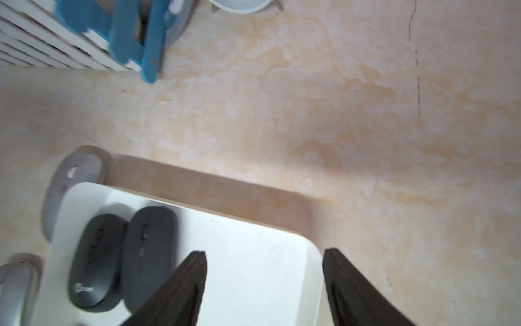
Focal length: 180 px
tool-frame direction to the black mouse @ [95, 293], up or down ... down
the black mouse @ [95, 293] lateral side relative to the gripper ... left
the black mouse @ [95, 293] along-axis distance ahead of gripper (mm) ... 44
